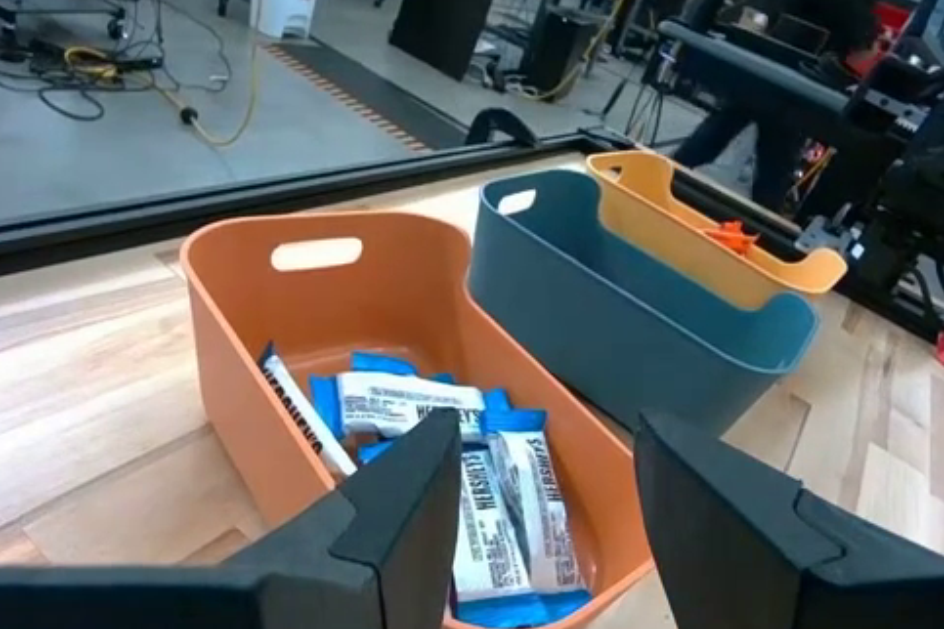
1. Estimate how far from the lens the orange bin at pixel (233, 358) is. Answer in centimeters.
21.1 centimetres
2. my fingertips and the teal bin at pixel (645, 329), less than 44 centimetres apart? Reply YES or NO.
YES
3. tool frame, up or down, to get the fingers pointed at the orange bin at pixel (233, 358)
down
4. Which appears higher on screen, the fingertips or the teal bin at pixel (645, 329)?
the teal bin at pixel (645, 329)
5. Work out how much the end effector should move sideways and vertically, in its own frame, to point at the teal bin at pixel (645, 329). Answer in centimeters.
right by 6.8 centimetres, down by 5.8 centimetres
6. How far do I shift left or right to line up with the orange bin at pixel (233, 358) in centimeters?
left by 9.7 centimetres
